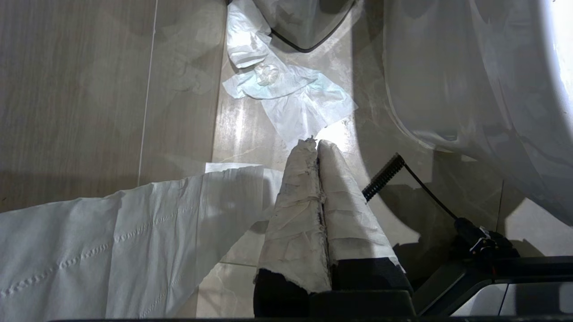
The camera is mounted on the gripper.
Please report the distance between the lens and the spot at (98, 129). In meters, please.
0.260 meters.
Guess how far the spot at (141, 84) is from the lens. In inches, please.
12.6 inches.
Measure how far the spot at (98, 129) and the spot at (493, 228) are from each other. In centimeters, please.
72.4 centimeters.
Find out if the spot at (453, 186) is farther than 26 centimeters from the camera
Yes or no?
Yes.
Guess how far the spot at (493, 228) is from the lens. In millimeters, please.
615 millimeters.
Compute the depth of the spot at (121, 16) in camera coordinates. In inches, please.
10.6 inches.
